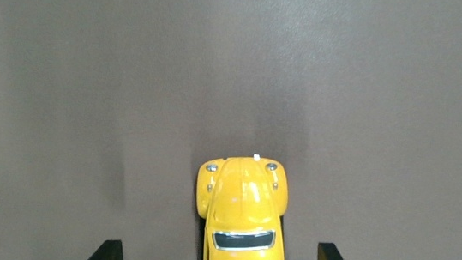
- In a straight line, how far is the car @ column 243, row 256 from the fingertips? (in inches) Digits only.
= 0.7
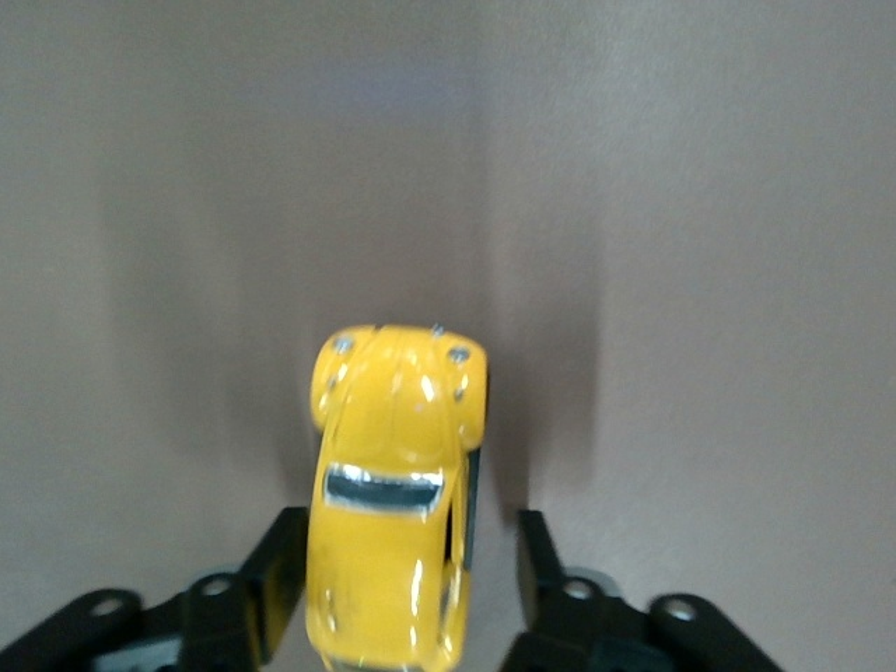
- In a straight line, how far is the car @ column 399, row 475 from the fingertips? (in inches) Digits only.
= 1.8
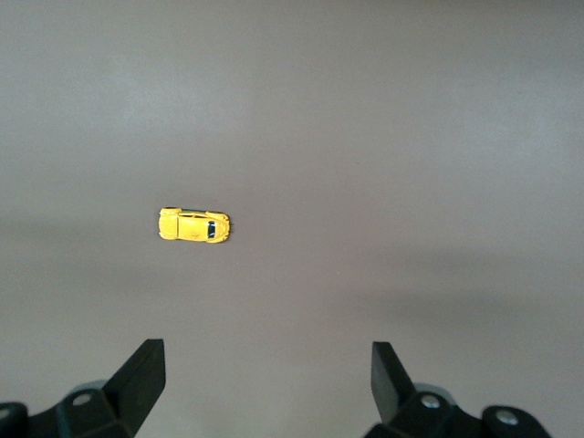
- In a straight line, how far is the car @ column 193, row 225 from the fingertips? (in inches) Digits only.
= 14.8
